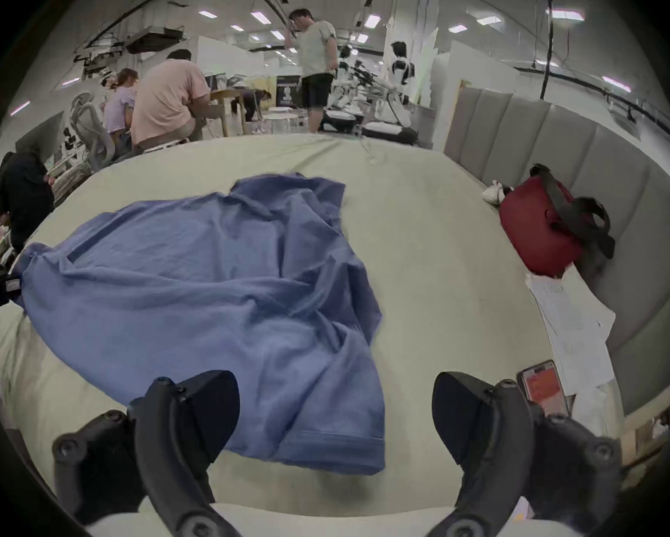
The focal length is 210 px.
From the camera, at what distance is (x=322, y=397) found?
5.32 inches

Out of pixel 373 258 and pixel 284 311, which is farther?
pixel 373 258

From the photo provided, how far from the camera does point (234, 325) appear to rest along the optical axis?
17.1cm

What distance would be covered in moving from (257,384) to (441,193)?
502mm

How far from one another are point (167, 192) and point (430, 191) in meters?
0.59

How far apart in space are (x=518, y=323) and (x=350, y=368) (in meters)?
0.23

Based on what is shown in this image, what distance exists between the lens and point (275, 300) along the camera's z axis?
0.19 metres

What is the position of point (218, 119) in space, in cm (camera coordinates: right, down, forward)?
(-93.8, -120.5, 128.5)

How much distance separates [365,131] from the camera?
2359 mm

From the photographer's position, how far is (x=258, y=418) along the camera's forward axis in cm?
12.4

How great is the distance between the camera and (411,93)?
7.032 ft

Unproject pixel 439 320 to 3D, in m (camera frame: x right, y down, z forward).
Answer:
(0.110, 0.054, 0.203)

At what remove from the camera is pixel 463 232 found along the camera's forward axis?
32.8 cm

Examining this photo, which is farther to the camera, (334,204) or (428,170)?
(428,170)

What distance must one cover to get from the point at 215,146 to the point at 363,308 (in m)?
0.81

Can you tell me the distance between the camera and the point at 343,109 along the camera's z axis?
10.237 ft

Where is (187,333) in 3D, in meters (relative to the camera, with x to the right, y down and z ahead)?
(-0.138, 0.060, 0.162)

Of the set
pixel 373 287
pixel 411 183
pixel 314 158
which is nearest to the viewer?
pixel 373 287

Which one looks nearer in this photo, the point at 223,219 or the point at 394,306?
the point at 394,306

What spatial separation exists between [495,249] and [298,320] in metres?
0.35

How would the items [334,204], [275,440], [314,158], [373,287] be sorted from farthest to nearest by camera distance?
[314,158], [334,204], [373,287], [275,440]

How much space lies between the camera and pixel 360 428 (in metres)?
0.12

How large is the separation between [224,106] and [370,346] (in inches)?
76.65
